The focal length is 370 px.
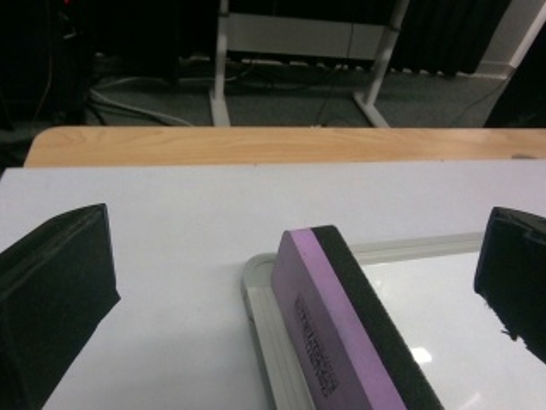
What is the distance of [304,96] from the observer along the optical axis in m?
1.91

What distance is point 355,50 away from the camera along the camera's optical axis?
172.4 centimetres

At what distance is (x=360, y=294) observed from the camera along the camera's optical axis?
16.7cm

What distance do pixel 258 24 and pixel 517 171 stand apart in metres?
1.43

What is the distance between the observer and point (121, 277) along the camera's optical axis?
0.732ft

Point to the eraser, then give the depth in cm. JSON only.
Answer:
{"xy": [342, 327], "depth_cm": 15.4}

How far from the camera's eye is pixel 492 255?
87 mm

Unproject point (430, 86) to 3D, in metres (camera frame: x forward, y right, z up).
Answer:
(2.369, 0.996, 0.750)

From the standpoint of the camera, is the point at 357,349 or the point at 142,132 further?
the point at 142,132

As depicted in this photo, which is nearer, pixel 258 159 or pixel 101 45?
pixel 258 159

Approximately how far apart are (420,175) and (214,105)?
4.685 ft

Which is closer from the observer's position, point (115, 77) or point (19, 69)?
point (19, 69)

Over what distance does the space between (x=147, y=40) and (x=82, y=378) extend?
1723 mm

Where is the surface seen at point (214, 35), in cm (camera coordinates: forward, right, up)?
(168.7, -27.1, 77.9)

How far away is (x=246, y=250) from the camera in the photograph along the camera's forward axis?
10.04 inches

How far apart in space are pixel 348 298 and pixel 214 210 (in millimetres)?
143

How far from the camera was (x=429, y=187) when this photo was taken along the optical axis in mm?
347

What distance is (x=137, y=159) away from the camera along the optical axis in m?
0.34
